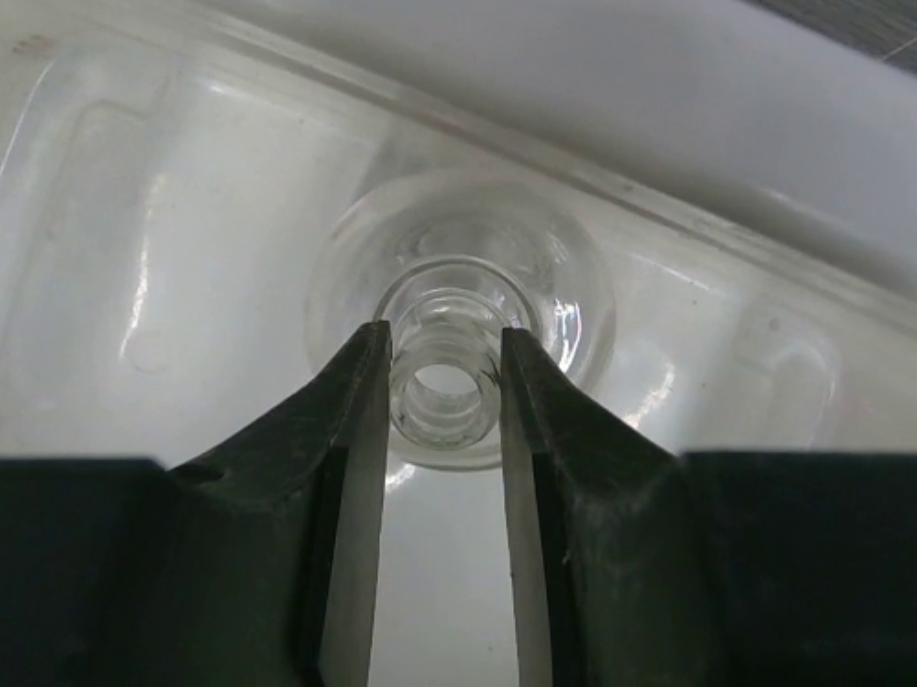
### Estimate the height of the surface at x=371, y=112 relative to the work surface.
Approximately 0.0 centimetres

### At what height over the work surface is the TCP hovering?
Approximately 8.1 centimetres

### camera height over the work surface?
Approximately 22.6 centimetres

